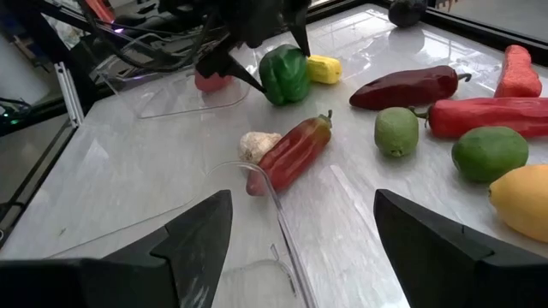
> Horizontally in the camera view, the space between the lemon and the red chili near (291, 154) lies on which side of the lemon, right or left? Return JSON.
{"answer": "left"}
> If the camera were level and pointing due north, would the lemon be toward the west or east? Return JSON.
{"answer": "east"}
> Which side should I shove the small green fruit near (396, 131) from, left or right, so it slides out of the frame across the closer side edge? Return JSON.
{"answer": "left"}
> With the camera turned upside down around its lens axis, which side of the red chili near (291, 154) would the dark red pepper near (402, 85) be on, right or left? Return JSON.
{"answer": "left"}
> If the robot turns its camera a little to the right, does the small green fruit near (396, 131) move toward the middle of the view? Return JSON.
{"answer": "yes"}
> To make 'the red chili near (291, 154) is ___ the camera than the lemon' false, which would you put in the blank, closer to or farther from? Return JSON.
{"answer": "closer to"}
